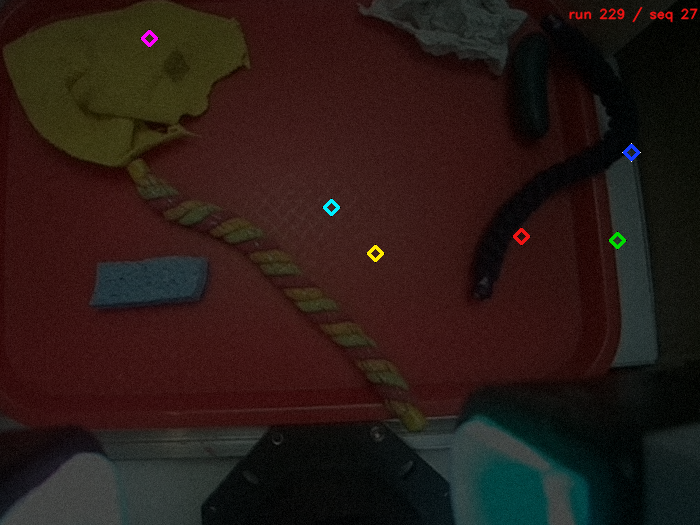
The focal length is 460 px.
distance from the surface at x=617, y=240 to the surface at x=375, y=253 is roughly 0.163m
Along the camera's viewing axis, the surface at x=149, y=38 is 0.277m out.
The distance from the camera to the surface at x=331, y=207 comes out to 0.293m.
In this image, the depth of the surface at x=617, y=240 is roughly 0.318m.
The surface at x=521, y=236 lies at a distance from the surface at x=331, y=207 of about 0.122m.
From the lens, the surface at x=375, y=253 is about 0.292m away.
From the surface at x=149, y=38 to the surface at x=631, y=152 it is 0.326m.
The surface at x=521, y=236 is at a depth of 0.306m.
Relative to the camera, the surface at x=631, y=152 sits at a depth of 0.329m.
